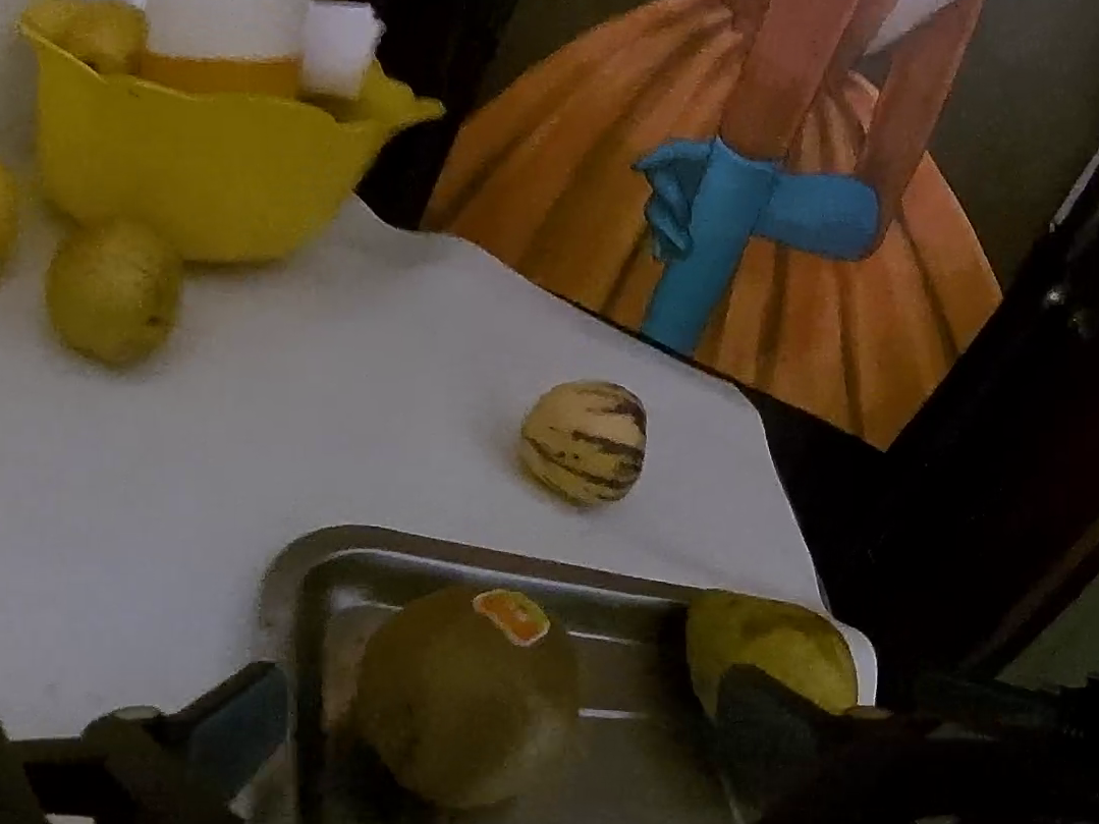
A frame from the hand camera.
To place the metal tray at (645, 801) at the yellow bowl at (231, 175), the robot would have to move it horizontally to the left in the image.
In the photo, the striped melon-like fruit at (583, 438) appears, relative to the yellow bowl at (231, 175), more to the right.
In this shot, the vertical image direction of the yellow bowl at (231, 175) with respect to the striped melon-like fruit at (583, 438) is up.
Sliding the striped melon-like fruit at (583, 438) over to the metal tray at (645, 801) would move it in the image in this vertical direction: down.
